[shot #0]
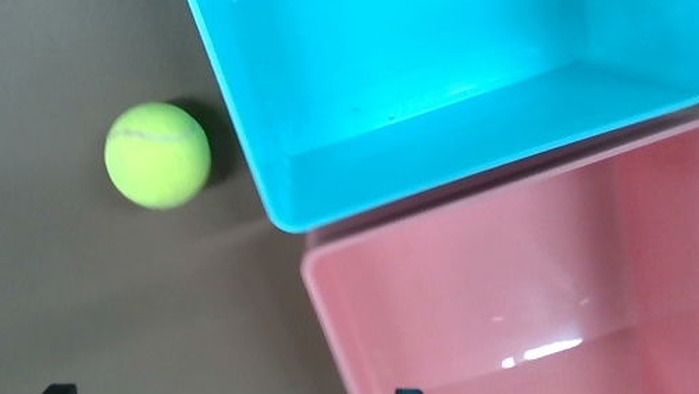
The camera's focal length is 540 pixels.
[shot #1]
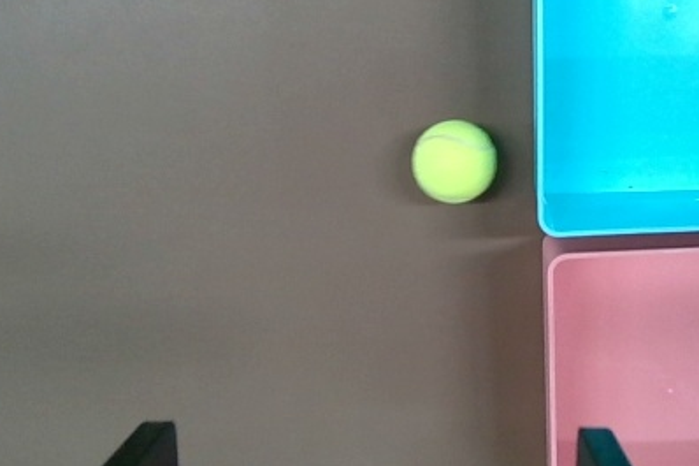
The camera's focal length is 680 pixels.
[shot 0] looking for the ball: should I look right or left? left
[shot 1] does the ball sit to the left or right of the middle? right
